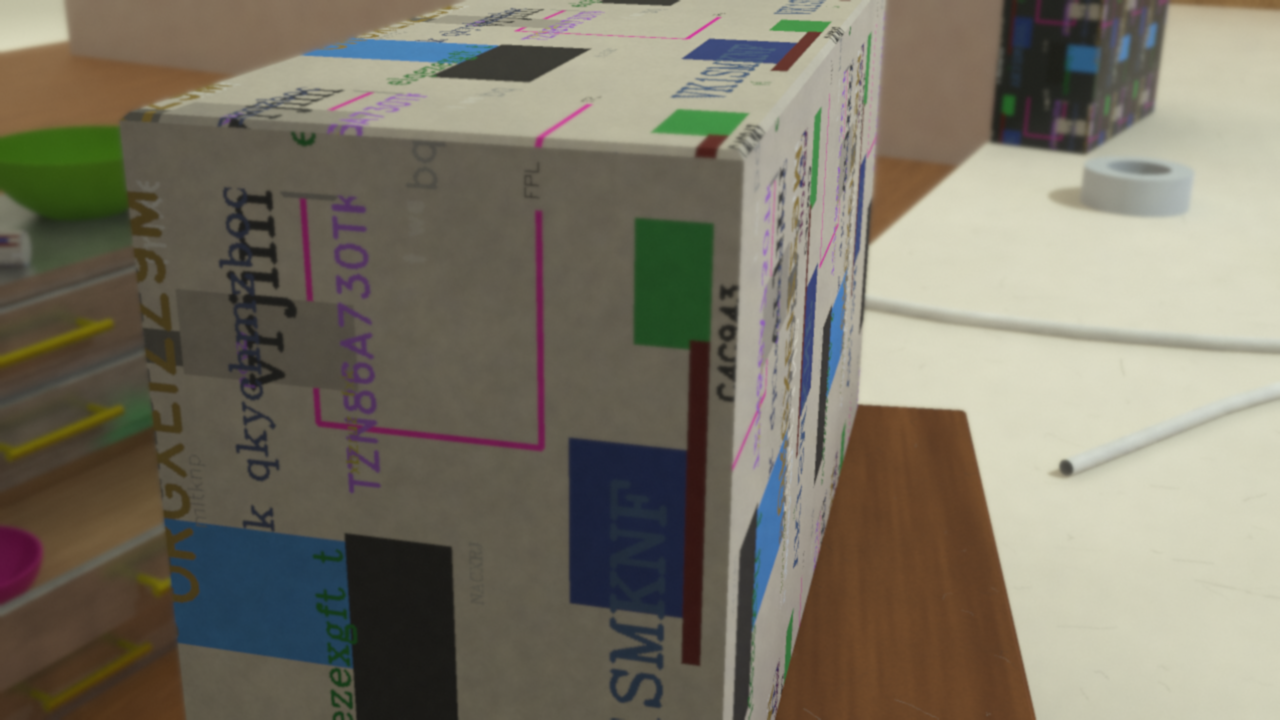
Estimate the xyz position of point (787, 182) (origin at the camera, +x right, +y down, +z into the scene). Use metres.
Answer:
(0.017, -0.021, 0.171)

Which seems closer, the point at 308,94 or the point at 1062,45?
the point at 308,94

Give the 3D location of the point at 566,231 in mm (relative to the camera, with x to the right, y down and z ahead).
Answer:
(-7, -13, 144)

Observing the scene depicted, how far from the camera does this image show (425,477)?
158 millimetres

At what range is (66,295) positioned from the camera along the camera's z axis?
1355mm

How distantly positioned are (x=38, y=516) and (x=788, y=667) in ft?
4.491

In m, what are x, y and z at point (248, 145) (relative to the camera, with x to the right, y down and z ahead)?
(-0.040, -0.022, 0.149)

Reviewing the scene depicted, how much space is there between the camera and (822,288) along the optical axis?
0.223m

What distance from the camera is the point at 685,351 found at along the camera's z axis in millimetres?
146

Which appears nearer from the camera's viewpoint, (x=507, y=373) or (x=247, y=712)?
(x=507, y=373)

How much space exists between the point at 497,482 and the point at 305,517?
0.078 ft

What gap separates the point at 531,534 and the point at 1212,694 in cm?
23.1

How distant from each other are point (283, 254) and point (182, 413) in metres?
0.024

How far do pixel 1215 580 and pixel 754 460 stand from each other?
0.852 ft

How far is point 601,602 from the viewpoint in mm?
158

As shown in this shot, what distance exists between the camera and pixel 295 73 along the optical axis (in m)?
0.175

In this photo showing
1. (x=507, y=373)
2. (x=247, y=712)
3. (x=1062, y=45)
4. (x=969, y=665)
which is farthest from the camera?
(x=1062, y=45)

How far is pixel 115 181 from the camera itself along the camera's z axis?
1.473 meters

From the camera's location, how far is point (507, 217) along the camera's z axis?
5.72 inches

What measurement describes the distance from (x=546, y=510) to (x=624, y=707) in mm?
25

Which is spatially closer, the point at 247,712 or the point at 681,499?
the point at 681,499

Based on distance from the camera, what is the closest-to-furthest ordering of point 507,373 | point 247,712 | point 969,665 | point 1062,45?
point 507,373
point 247,712
point 969,665
point 1062,45

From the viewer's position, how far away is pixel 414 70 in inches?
7.03
